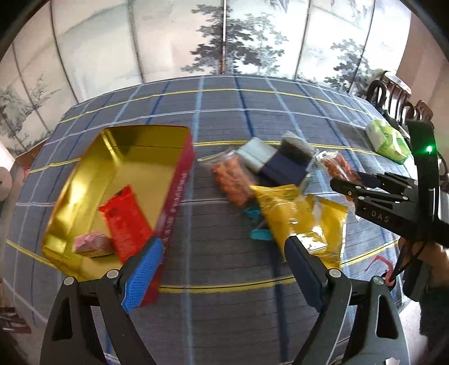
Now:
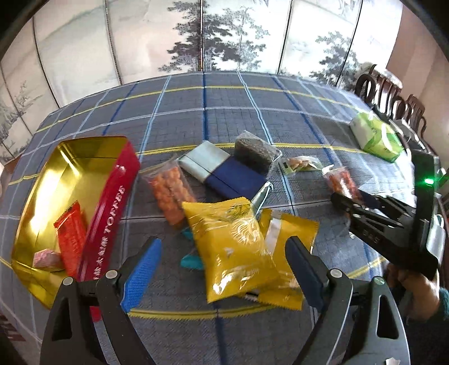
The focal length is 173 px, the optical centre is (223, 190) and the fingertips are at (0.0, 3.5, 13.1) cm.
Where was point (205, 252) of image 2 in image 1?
[276, 224]
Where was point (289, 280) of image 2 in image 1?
[332, 251]
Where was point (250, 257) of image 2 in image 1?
[309, 228]
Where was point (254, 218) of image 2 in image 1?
[304, 200]
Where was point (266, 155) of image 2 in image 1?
[307, 152]
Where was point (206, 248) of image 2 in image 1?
[277, 220]
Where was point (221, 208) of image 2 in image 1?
[279, 191]
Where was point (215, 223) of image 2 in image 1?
[280, 200]
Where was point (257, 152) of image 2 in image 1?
[300, 149]
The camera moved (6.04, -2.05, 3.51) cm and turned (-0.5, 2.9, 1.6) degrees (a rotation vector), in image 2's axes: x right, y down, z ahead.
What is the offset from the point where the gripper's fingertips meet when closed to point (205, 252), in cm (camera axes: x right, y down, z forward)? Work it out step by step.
In image 1: (276, 224)
Lens distortion: too large to triangulate
Depth ≈ 13.2 cm
Right of the camera ≈ -1.5 cm
Down from the camera ≈ 4.9 cm
From the fingertips = (right, down, depth) − fingertips = (-1.5, 4.9, 13.2) − (0.0, 3.5, 13.1) = (-1.5, 1.4, 0.1) cm
Would closing now pinch that exact spot? maybe
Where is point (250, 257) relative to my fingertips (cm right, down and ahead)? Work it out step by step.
In image 1: (309, 228)
Lens distortion: too large to triangulate
Depth ≈ 13.4 cm
Right of the camera ≈ 2.2 cm
Down from the camera ≈ 5.5 cm
From the fingertips = (right, down, depth) − fingertips = (2.2, 5.5, 13.4) − (0.0, 3.5, 13.1) = (2.2, 2.0, 0.3) cm
Would closing now pinch that exact spot? no
